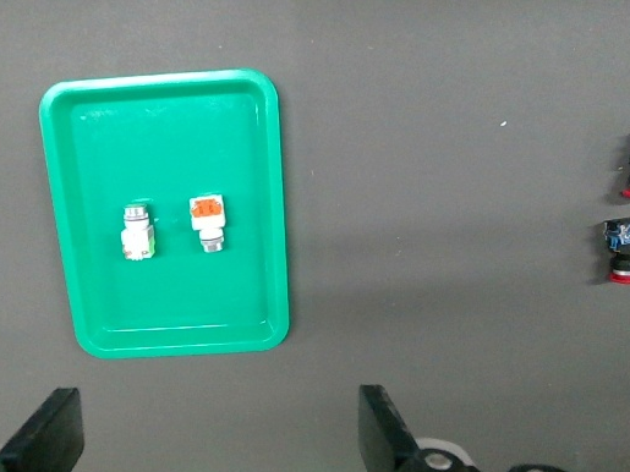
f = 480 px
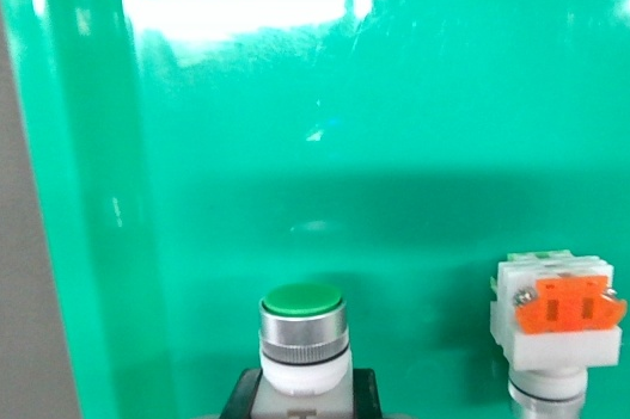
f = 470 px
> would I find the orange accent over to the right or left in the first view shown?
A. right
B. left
B.
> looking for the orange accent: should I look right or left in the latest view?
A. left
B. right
B.
